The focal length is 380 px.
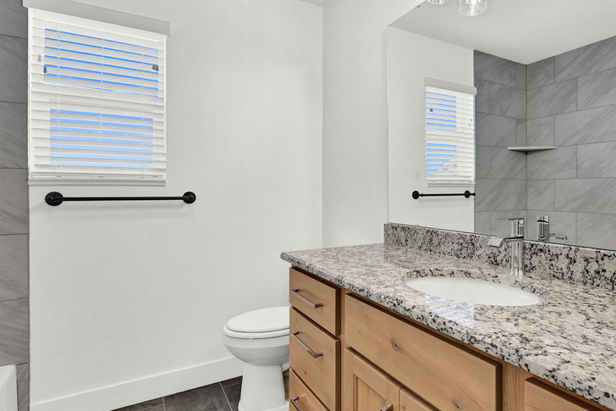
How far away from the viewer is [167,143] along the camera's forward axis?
2.22 m

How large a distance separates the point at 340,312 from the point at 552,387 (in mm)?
738

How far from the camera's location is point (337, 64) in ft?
7.99

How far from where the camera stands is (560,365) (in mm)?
506

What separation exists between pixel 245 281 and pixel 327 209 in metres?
0.70

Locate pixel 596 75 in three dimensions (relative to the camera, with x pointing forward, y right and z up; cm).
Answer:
(98, 82, 37)

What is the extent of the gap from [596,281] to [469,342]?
55cm

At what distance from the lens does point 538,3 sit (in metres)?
1.16

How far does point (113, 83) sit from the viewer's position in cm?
210

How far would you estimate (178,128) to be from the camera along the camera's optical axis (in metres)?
2.24

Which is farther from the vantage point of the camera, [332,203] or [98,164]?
[332,203]

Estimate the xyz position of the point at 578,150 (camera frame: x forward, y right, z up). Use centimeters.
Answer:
(102, 80, 16)

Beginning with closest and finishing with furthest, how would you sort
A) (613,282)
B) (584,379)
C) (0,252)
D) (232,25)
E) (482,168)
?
(584,379) → (613,282) → (482,168) → (0,252) → (232,25)

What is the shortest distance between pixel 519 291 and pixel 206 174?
1.83m

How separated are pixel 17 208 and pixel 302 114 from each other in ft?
5.22

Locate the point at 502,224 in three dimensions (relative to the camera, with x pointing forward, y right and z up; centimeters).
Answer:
(125, 69, -7)

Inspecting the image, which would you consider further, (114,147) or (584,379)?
(114,147)

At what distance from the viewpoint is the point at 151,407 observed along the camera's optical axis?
6.95 ft

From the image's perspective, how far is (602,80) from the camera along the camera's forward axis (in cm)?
96

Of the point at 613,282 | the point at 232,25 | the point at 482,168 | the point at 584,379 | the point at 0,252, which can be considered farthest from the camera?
the point at 232,25

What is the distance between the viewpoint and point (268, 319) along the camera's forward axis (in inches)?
81.5

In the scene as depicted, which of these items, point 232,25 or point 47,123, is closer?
point 47,123

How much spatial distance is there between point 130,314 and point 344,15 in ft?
7.04
